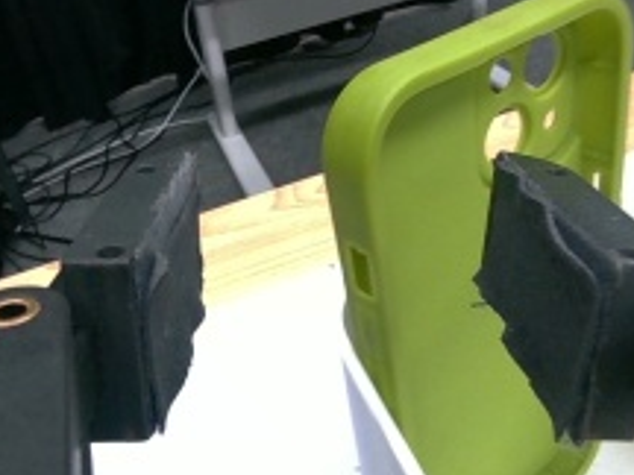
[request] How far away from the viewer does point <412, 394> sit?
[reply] 14.8 cm from the camera.
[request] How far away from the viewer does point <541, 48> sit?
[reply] 184.2 cm from the camera.
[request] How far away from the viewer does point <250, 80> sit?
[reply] 195.5 cm from the camera.
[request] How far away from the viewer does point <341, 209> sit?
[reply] 11.4 cm from the camera.
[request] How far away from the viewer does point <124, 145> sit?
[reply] 177.7 cm from the camera.
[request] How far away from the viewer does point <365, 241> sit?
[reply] 11.2 cm from the camera.
